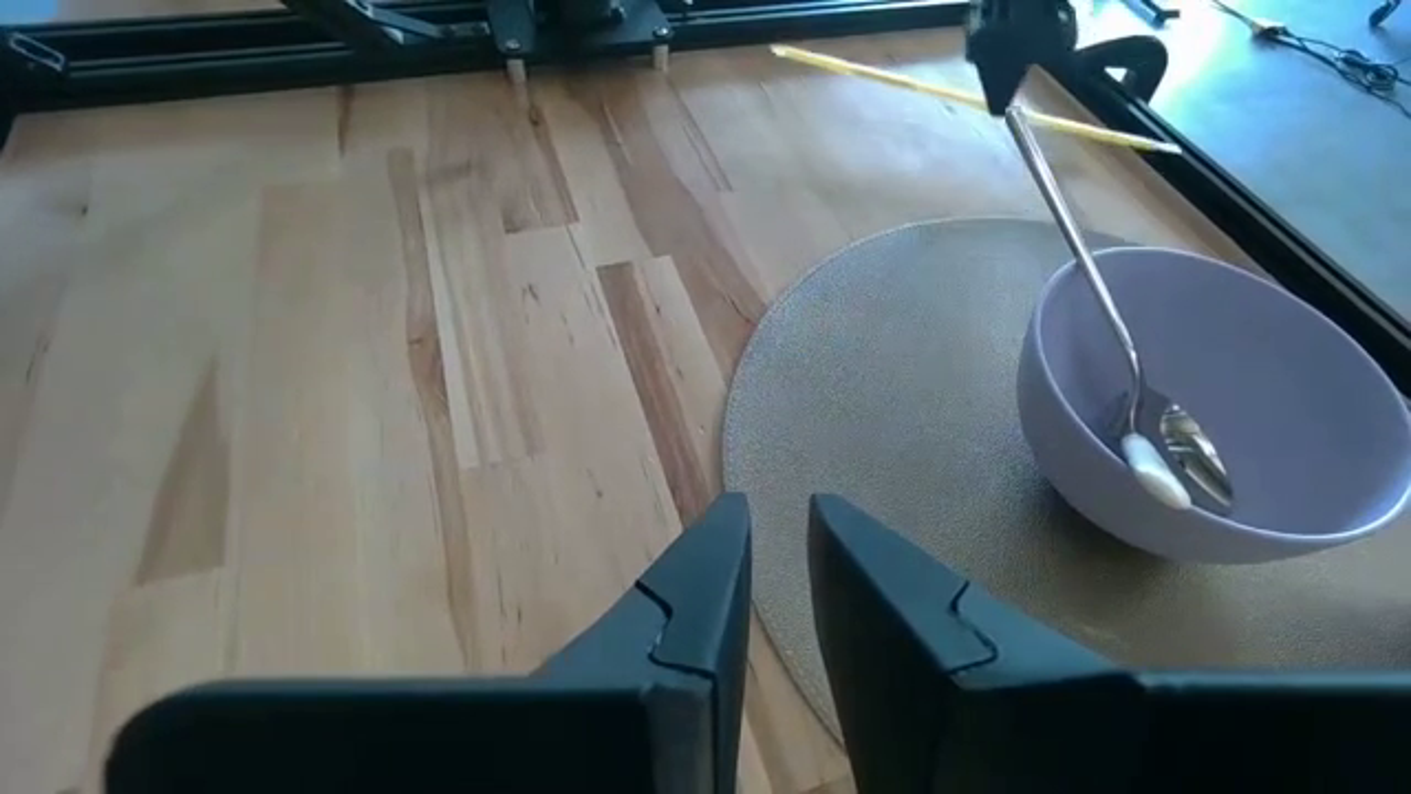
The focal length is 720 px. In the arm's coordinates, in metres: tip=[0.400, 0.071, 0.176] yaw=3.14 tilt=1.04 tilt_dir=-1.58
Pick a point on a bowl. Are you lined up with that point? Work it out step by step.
Bowl: at (1290, 398)
Spot straight below the gripper: (737, 783)
Offset right in the image: about 0.249 m
Offset up in the image: about 0.147 m
Image right, in the arm's axes = (cos(yaw), sin(yaw)) = (cos(3.14), sin(3.14)) = (-1.000, 0.002)
Image up, in the arm's axes = (-sin(yaw), cos(yaw)) = (-0.002, -1.000)
Move = offset right * image right + offset up * image up = 0.249 * (-1.000, 0.002) + 0.147 * (-0.002, -1.000) = (-0.249, -0.147) m
New position = tip + move = (0.400, 0.071) + (-0.249, -0.147) = (0.151, -0.076) m
Distance to move = sqrt((-0.249)^2 + (-0.147)^2) = 0.289 m
Lined up (within 0.02 m)? 0.289 >= 0.02, so no
